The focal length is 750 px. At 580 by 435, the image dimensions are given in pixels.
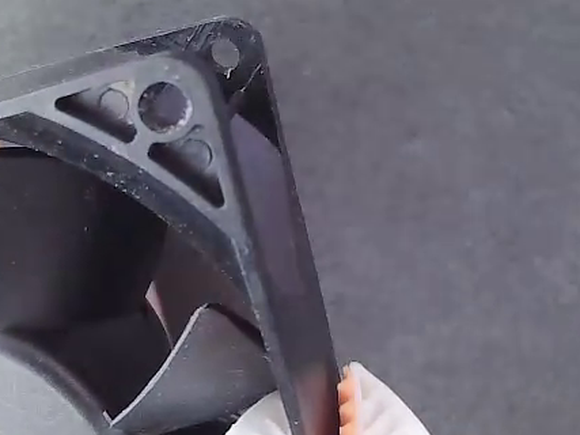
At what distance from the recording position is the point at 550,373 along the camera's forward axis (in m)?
0.323

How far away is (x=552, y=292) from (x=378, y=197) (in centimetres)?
9.2

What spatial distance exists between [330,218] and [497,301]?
8.7 centimetres

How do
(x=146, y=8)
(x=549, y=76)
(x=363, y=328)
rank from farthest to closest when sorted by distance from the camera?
(x=146, y=8) → (x=363, y=328) → (x=549, y=76)

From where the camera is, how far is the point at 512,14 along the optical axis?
32.5cm

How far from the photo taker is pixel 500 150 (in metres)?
0.328

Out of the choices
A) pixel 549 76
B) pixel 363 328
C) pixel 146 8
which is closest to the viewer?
pixel 549 76

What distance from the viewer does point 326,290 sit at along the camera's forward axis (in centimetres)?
35.3

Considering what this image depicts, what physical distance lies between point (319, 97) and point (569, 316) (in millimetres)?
155

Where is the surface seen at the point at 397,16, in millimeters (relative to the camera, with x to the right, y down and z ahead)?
(50, -96, 341)

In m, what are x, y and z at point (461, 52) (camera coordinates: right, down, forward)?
(0.078, -0.078, 0.333)

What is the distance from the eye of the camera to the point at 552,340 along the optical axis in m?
0.322

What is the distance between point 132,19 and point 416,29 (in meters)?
0.151

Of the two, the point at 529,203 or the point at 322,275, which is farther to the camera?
the point at 322,275

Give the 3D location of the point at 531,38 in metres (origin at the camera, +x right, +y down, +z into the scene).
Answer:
(0.111, -0.085, 0.323)

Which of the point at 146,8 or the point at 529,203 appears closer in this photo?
the point at 529,203

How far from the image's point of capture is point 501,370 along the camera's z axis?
32.9 cm

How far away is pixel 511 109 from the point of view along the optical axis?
1.071 feet

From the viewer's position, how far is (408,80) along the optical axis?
1.116 ft

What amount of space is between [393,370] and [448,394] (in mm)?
29

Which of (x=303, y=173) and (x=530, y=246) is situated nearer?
(x=530, y=246)

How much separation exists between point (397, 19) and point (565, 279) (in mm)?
144

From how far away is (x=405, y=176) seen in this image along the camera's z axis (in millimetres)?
342
